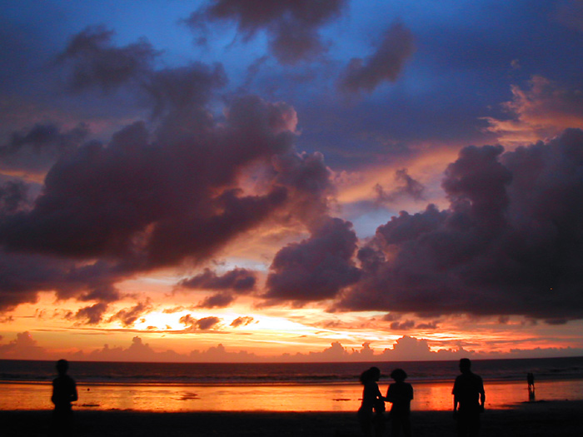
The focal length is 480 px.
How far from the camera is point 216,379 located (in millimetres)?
69812

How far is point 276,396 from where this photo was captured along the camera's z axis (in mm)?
40594

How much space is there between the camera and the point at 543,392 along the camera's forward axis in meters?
41.6

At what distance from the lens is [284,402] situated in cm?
3494

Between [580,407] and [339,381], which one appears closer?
[580,407]

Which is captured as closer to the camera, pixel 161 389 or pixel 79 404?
pixel 79 404

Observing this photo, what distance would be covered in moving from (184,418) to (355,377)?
52.2 metres

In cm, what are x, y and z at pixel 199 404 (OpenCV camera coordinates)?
(-645, 1302, 3353)

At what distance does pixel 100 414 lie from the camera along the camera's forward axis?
26.4 meters

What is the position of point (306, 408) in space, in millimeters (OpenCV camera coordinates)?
(979, 12068, 30391)

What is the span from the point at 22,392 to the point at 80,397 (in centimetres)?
718

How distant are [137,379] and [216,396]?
3395 centimetres

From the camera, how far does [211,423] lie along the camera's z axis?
894 inches

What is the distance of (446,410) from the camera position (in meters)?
28.1

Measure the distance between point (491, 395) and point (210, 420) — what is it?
24.9 meters

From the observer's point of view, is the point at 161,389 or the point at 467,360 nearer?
the point at 467,360

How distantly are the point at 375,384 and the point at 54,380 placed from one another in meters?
6.97

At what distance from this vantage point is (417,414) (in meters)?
25.7

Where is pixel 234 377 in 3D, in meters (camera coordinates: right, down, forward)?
(-8.99, 25.07, 75.38)

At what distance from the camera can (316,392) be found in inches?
1735

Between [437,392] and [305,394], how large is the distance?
11.9 m

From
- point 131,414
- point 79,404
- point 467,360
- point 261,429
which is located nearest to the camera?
point 467,360

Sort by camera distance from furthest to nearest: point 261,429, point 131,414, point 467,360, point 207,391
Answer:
point 207,391, point 131,414, point 261,429, point 467,360
